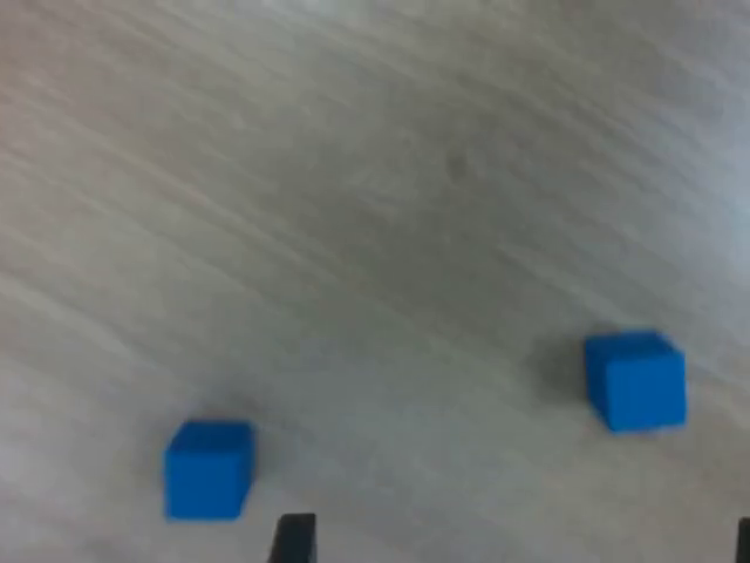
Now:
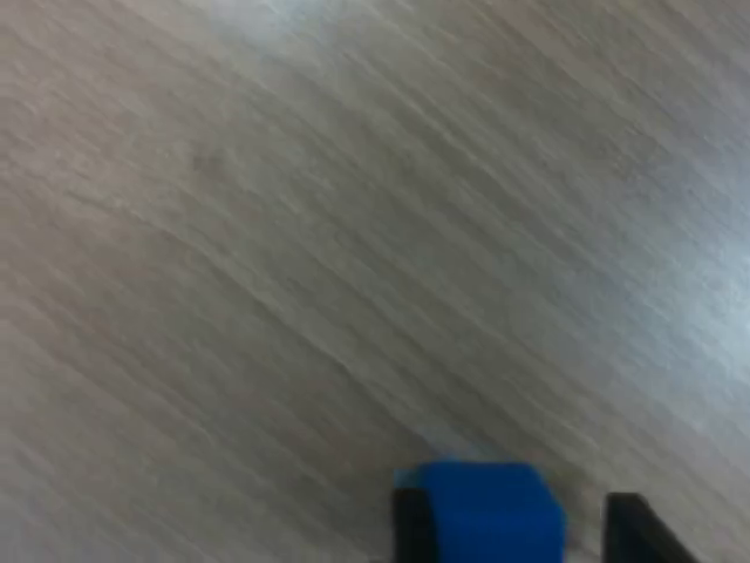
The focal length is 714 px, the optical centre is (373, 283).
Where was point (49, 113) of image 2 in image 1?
[354, 146]
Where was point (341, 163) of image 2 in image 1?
[541, 150]
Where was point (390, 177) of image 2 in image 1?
[574, 154]
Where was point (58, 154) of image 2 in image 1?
[361, 171]
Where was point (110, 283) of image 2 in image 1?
[400, 247]
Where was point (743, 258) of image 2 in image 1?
out of view
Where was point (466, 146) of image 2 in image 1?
[624, 126]
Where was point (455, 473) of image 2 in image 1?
[636, 339]
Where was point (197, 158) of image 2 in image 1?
[448, 161]
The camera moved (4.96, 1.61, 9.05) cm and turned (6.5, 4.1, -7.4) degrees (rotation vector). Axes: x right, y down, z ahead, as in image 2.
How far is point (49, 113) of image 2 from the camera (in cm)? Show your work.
Match in image 1: (354, 146)
Lens distortion: small
With the camera's turn undone = (354, 146) rotated by (-6.5, -4.1, 7.4) degrees = (316, 223)
Parallax in x = 316 - 49 = 267 px
Pixels from centre = 316 - 373 = -57 px
Depth = (focal length * move right - pixels from centre * move ahead) / parallax = (714 * 4.96 - (-57) * 9.05) / 267 = (3541.44 - (-515.85)) / 267 = 4057.29 / 267 = 15.2 cm
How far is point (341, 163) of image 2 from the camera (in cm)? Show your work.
Match in image 1: (541, 150)
Lens distortion: small
With the camera's turn undone = (541, 150) rotated by (-6.5, -4.1, 7.4) degrees = (496, 252)
Parallax in x = 496 - 341 = 155 px
Pixels from centre = 496 - 373 = 123 px
Depth = (focal length * move right - pixels from centre * move ahead) / parallax = (714 * 4.96 - 123 * 9.05) / 155 = (3541.44 - 1113.15) / 155 = 2428.29 / 155 = 15.7 cm
